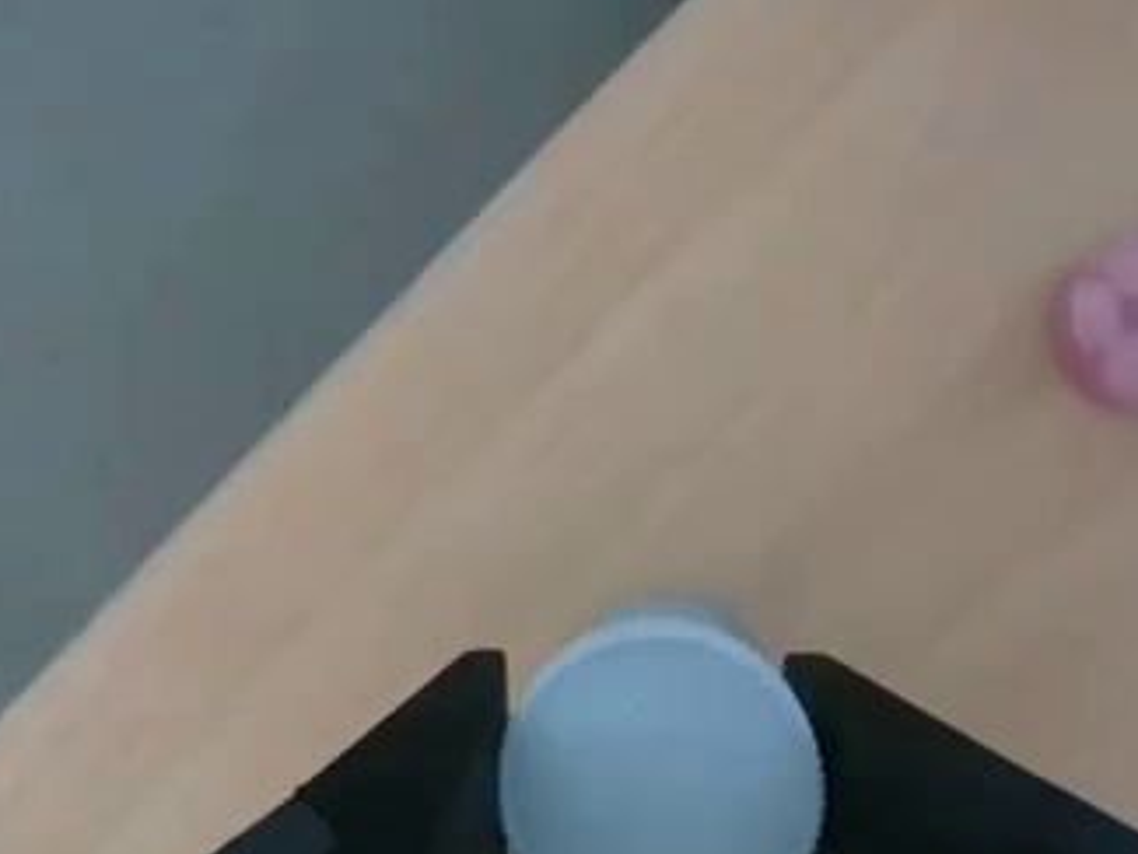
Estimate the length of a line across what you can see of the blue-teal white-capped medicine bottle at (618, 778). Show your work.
Real size ≈ 2.4 cm
Endpoints: (498, 778), (824, 778)
Apparent size = 824 - 498 = 326 px
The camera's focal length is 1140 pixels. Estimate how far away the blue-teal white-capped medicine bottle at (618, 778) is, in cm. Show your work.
Distance from the camera = focal length × real size / apparent size = 1140 × 2.4 / 326 = 8.4 cm
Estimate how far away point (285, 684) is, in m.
0.15
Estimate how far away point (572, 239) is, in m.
0.14
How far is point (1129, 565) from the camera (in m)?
0.14
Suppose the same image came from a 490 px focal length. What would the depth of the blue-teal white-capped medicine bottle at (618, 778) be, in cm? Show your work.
Distance from the camera = focal length × real size / apparent size = 490 × 2.4 / 326 = 3.6 cm
